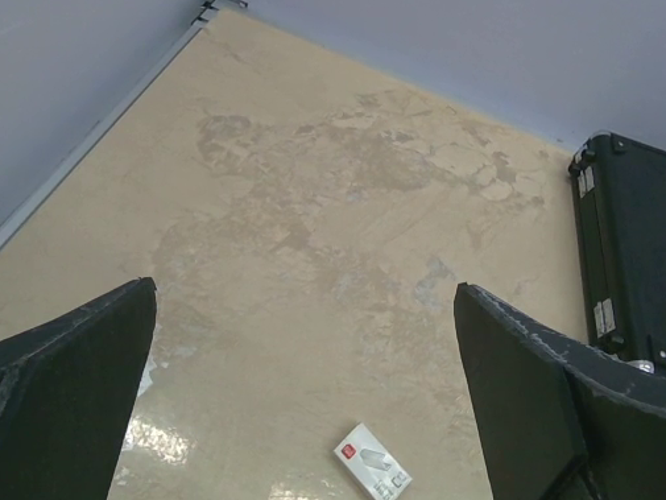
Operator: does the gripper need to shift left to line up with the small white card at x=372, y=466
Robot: nope
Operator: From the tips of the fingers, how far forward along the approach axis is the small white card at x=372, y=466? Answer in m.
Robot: 0.028
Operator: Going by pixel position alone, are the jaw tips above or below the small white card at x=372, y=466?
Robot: above
